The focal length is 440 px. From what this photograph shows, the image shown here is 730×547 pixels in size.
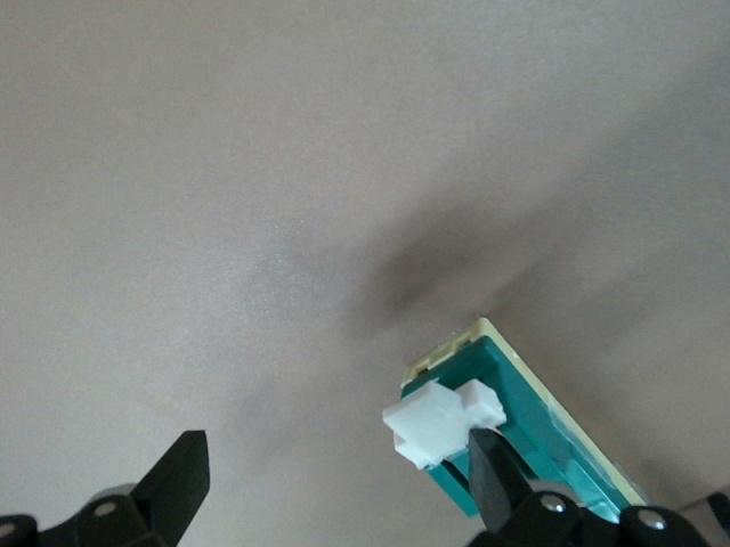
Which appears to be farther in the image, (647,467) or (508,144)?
(647,467)

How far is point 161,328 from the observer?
8.82 inches

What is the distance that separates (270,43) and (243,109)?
0.028 m

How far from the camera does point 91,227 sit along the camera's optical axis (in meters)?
0.214

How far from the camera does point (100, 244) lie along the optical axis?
0.216 meters

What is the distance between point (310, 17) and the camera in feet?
0.531

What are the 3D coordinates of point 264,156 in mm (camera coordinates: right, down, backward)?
(-43, -49, -183)

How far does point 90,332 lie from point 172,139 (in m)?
0.120

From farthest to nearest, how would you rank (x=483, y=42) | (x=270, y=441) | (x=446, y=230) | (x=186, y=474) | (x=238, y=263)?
(x=270, y=441)
(x=238, y=263)
(x=446, y=230)
(x=483, y=42)
(x=186, y=474)

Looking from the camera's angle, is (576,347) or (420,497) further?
(420,497)

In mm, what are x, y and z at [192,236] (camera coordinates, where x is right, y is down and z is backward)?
(-81, -18, -203)

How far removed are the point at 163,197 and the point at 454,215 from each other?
0.427 ft

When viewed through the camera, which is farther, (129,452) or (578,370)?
(129,452)

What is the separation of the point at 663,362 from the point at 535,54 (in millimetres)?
127

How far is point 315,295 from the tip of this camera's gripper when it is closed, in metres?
0.062

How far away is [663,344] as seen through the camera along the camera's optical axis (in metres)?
0.170

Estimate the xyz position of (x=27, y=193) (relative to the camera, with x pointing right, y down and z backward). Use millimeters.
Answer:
(-168, -41, -216)

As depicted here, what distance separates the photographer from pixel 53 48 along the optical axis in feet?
0.620

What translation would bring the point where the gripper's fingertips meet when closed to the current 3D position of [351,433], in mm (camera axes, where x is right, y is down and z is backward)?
(3, 19, -54)

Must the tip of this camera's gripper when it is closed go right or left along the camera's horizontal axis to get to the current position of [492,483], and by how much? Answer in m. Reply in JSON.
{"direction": "right", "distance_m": 0.045}

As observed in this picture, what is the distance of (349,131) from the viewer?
0.564ft

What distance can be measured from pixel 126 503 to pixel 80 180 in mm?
162

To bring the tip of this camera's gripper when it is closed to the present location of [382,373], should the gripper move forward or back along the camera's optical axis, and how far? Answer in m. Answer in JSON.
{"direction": "forward", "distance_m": 0.039}

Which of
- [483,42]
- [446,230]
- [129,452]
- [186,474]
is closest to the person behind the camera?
[186,474]

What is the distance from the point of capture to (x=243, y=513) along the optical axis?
10.01 inches

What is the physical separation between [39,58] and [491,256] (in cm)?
21.2

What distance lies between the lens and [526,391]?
165 millimetres
